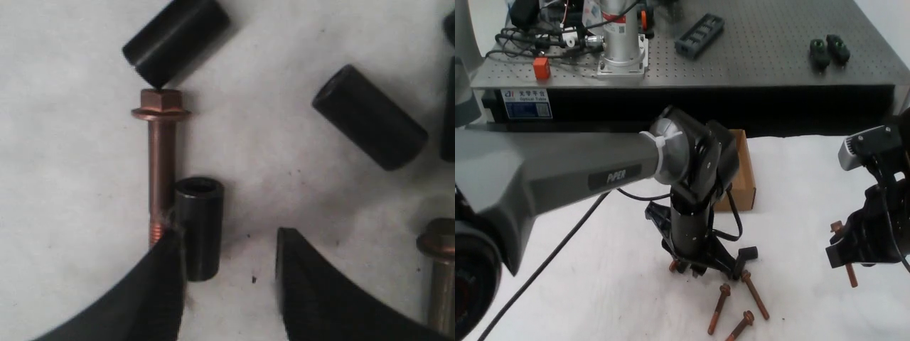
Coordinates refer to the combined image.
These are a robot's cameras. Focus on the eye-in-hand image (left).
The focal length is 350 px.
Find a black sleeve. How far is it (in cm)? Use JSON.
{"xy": [200, 227], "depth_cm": 12.1}
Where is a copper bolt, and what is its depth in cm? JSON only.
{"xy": [163, 164], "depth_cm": 12.5}
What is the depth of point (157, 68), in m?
0.115
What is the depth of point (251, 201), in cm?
13.8
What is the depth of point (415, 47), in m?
0.124
